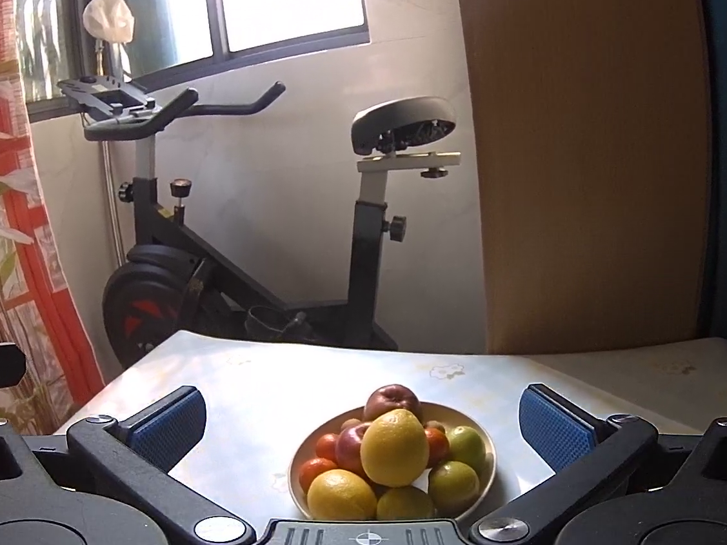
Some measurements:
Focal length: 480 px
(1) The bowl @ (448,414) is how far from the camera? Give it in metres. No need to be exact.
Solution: 0.48
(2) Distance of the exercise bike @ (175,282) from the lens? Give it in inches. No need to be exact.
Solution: 45
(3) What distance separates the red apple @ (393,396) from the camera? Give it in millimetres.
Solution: 460
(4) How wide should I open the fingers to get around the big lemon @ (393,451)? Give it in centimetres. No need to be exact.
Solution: 5
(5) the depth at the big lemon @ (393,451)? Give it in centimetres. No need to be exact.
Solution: 36
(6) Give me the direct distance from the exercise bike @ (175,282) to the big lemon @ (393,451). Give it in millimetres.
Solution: 926
